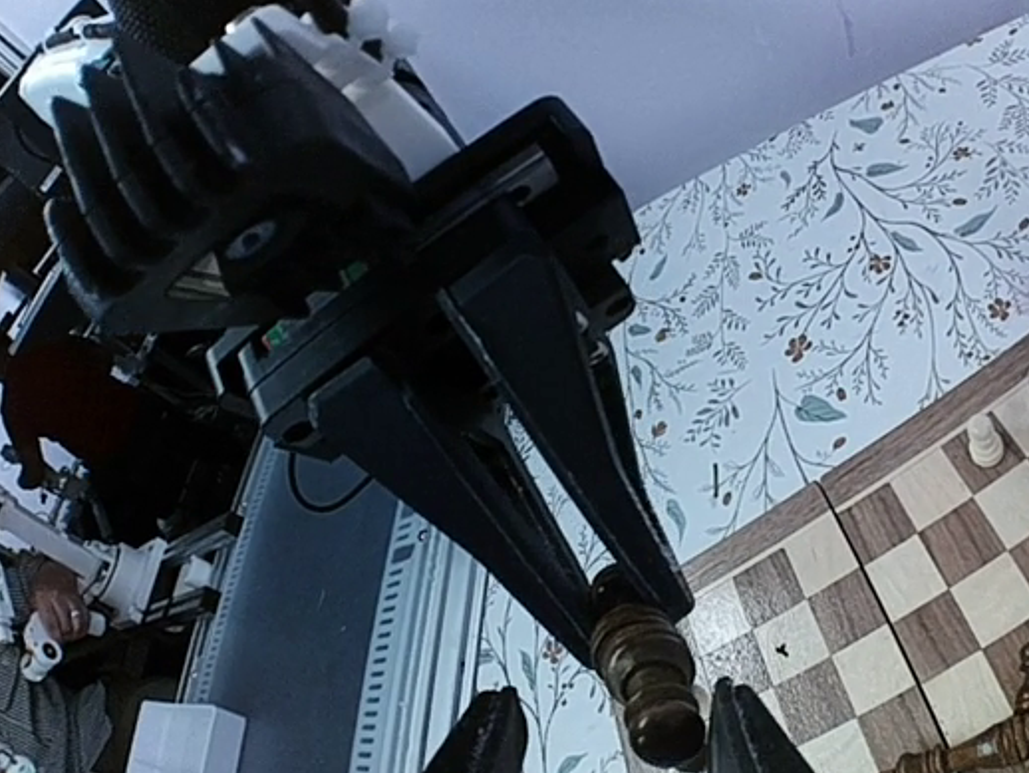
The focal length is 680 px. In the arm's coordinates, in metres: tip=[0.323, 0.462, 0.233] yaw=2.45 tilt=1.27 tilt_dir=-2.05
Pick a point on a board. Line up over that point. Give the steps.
Board: at (875, 607)
Going straight down, the gripper lands at: (620, 718)
Gap right in the picture ≈ 0.003 m
Gap up in the picture ≈ 0.079 m
Picture right, in the arm's axes = (cos(yaw), sin(yaw)) = (cos(2.45), sin(2.45)) = (-0.770, 0.638)
Picture up, in the arm's axes = (-sin(yaw), cos(yaw)) = (-0.638, -0.770)
Move = gap right * picture right + gap up * picture up = 0.003 * (-0.770, 0.638) + 0.079 * (-0.638, -0.770) = (-0.053, -0.059) m
Goal = tip + move = (0.323, 0.462) + (-0.053, -0.059) = (0.270, 0.403) m
Distance to move = sqrt((-0.053)^2 + (-0.059)^2) = 0.079 m
Lined up before moving (within 0.02 m)? 0.079 >= 0.02, so no
